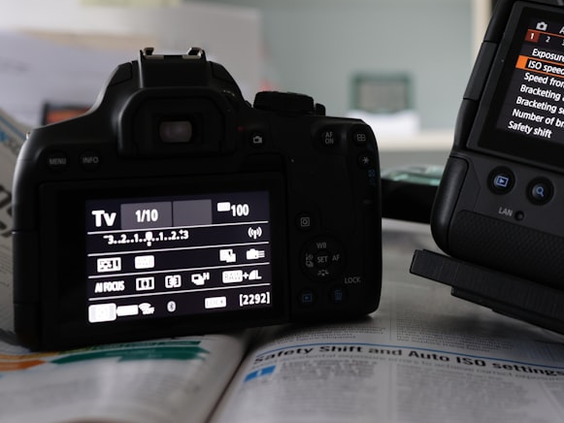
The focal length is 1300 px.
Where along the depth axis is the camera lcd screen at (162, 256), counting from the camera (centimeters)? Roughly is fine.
44
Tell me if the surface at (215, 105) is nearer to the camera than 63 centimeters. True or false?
true
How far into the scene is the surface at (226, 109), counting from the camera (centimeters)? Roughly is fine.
44
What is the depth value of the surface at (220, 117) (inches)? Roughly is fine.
17
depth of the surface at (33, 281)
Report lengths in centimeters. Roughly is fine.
42
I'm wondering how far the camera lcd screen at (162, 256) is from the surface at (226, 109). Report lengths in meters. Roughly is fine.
0.05
